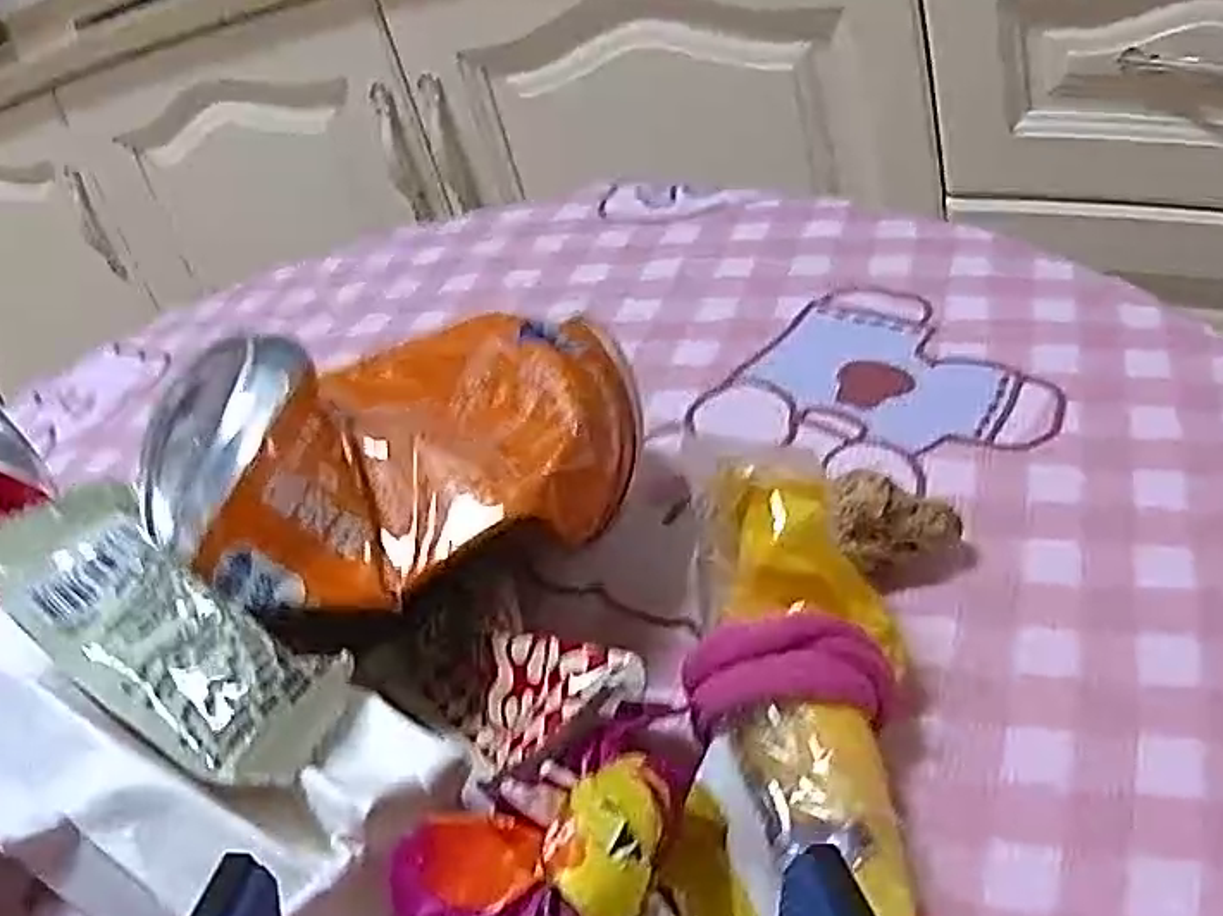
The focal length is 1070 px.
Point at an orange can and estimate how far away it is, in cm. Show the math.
Pixel: (309, 489)
Edges: (142, 489), (638, 445)
Size in the image = sqrt((638 - 142)^2 + (489 - 445)^2) = 498 px
Physical size ≈ 9.2 cm
Distance from the camera = focal length * physical size / size in the image = 1070 * 9.2 / 498 = 19.8 cm
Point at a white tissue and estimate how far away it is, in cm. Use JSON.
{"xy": [69, 792], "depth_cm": 15.4}
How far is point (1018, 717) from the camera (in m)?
0.172
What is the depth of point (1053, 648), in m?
0.179
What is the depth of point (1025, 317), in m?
0.254
